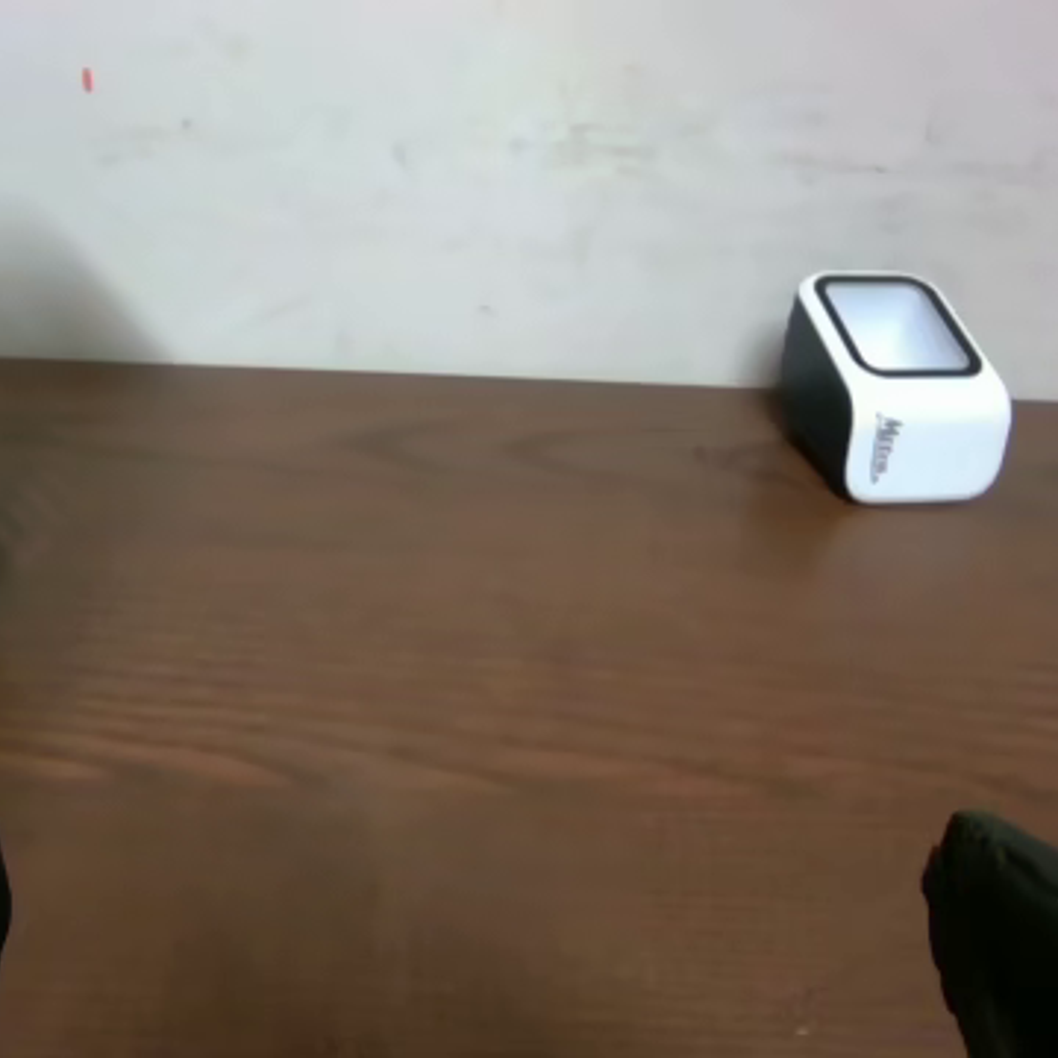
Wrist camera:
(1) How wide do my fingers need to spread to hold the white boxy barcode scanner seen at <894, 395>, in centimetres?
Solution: About 11.1 centimetres, judging by the image.
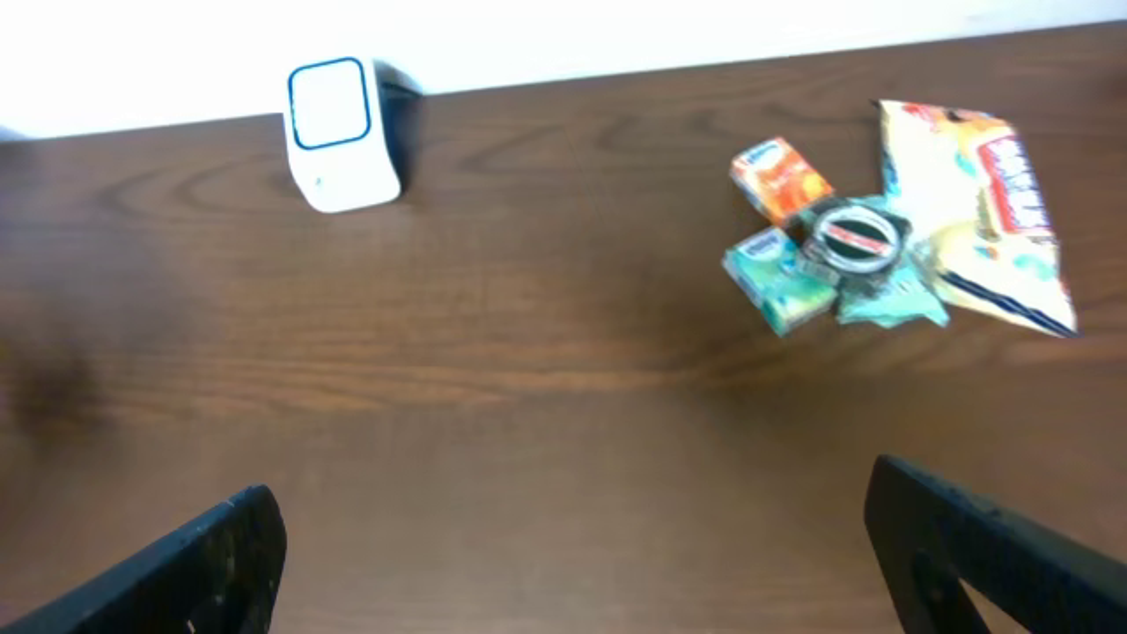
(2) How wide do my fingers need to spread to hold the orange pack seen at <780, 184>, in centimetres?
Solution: About 5.7 centimetres, judging by the image.
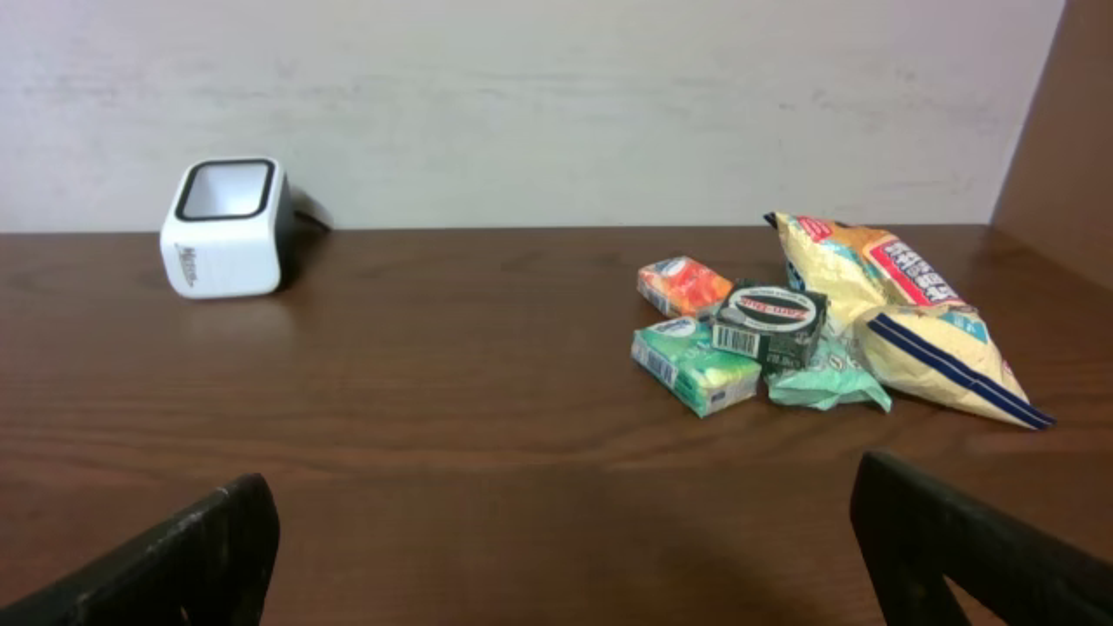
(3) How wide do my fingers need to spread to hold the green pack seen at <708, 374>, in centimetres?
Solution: About 4.1 centimetres, judging by the image.
